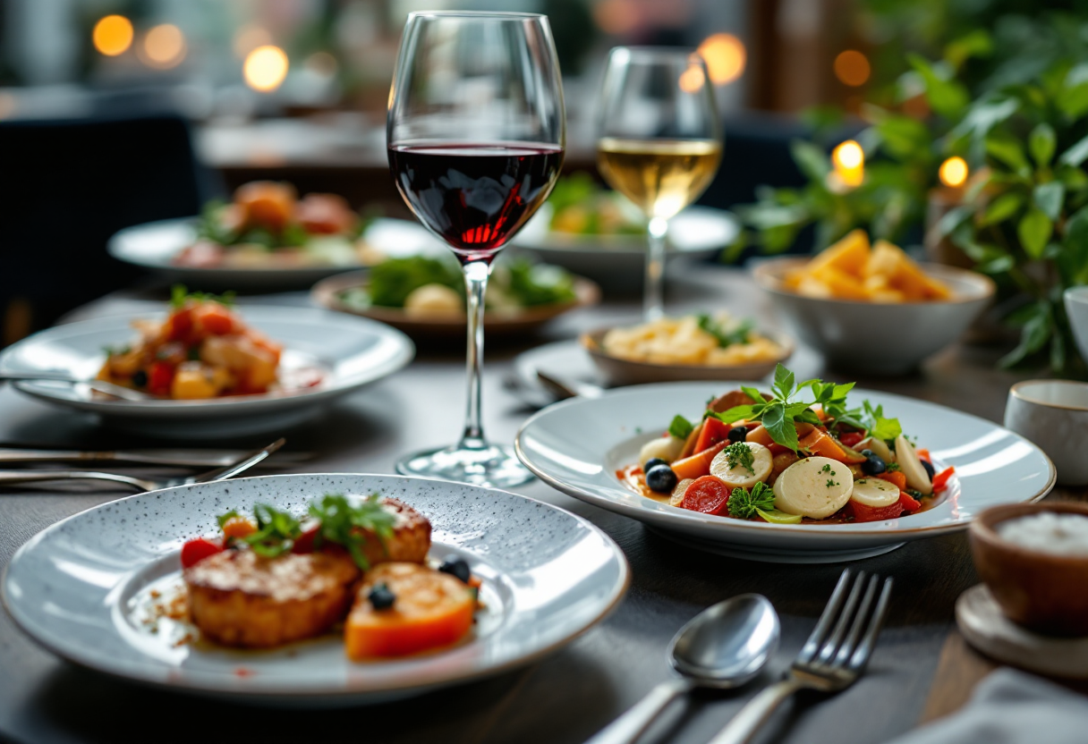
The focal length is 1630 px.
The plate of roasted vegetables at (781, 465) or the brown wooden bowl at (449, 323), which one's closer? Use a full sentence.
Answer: Out of the brown wooden bowl at (449, 323) and the plate of roasted vegetables at (781, 465), closest to the camera is the plate of roasted vegetables.
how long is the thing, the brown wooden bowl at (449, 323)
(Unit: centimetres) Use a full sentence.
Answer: The span of the brown wooden bowl at (449, 323) along its longest direction is 20.6 cm.
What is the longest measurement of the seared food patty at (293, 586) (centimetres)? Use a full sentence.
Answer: At full length, the seared food patty at (293, 586) measures close to 9.9 cm.
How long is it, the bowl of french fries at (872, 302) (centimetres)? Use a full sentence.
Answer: Judging from the image, the bowl of french fries at (872, 302) is about 15.1 cm long.
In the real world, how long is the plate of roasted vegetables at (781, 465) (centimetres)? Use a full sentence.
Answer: The length of the plate of roasted vegetables at (781, 465) is about 25.8 cm.
